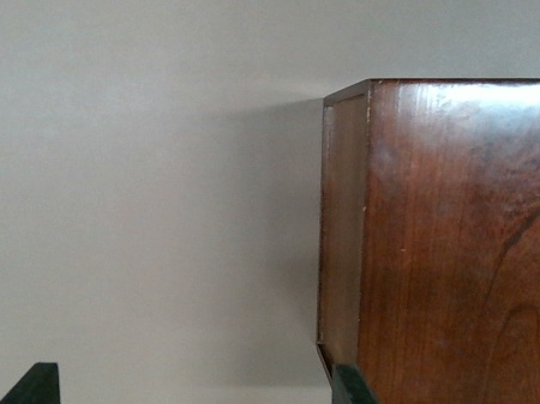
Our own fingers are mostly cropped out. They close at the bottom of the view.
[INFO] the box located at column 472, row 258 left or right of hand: right
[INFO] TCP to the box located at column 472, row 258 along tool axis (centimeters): 26
